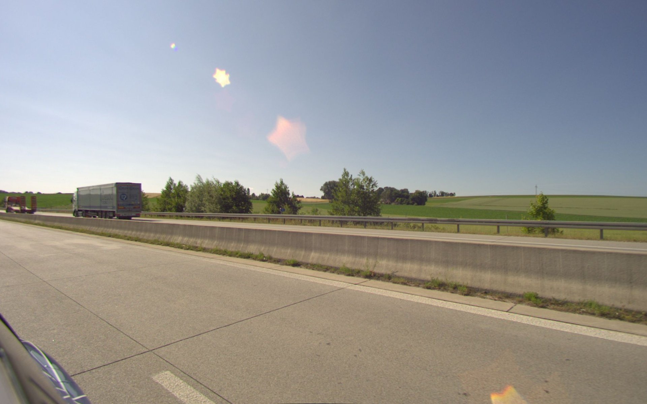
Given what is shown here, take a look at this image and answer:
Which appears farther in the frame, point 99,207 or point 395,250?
point 99,207

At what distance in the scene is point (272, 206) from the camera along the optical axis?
35.0 m

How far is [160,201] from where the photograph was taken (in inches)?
2011

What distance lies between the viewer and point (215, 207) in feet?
133

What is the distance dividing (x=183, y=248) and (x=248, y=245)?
10.2 ft

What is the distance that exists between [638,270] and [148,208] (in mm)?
38484

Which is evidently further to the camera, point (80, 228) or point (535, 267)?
point (80, 228)

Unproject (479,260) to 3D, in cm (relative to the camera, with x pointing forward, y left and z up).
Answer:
(569, -271, -98)

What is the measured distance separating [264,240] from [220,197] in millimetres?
34218

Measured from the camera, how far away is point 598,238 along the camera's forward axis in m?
14.8

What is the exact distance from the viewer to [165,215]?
142 ft

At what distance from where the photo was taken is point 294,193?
36073 mm

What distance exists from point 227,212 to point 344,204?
57.2ft

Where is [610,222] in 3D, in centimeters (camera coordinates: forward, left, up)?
(1401, -1218, -86)

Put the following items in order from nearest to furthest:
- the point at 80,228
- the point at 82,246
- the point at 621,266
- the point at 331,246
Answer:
the point at 621,266 < the point at 331,246 < the point at 82,246 < the point at 80,228

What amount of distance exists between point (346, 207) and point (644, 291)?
25.1 m

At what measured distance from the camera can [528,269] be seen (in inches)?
205

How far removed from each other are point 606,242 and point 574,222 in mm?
1909

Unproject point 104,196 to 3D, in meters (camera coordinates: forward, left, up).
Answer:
(37.83, 24.06, 0.51)

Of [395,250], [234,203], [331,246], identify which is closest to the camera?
[395,250]

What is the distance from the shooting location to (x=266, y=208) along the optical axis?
3591cm

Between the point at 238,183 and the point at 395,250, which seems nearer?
the point at 395,250

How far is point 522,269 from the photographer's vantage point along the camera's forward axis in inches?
208
